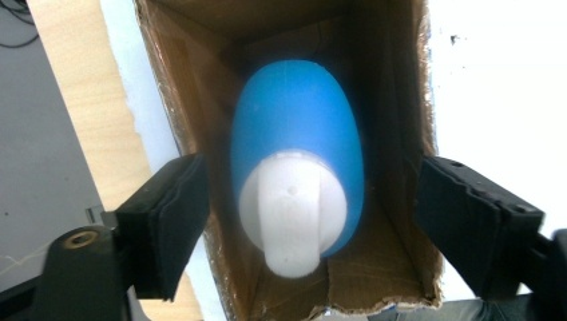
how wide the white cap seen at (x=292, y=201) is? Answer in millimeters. Roughly 31 millimeters.
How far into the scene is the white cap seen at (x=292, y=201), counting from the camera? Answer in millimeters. 77 millimeters, roughly.
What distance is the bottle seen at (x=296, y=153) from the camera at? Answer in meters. Depth: 0.088 meters.
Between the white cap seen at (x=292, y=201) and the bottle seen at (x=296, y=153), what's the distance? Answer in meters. ~0.017 meters
